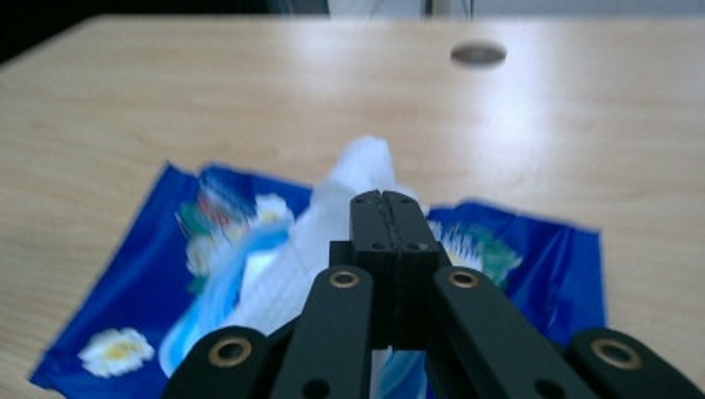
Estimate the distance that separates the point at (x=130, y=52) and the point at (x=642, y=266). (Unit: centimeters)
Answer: 52.5
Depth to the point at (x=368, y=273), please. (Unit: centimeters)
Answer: 7.1
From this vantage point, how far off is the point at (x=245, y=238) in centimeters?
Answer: 18.3
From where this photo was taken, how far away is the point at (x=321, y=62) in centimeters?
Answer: 35.8
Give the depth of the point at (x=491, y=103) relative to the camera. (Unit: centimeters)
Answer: 27.9
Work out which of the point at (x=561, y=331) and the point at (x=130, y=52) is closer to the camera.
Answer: point at (x=561, y=331)
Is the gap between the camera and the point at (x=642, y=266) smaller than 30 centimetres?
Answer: yes
